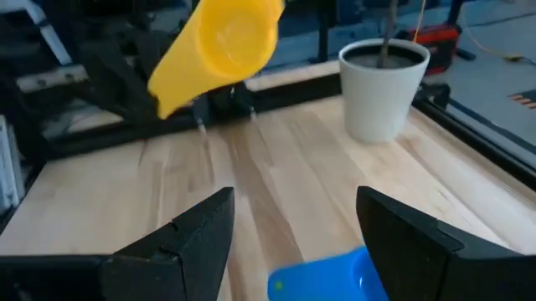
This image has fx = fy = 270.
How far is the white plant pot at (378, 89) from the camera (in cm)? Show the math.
True size ≈ 10.8 cm
Opposite edges: (342, 90), (416, 90)
Size in the image = 416 - 342 = 74 px
Depth = focal length · true size / size in the image = 270 · 10.8 / 74 = 39.4 cm
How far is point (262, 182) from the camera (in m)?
0.422
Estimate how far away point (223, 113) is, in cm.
56.5
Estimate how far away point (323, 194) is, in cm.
39.2
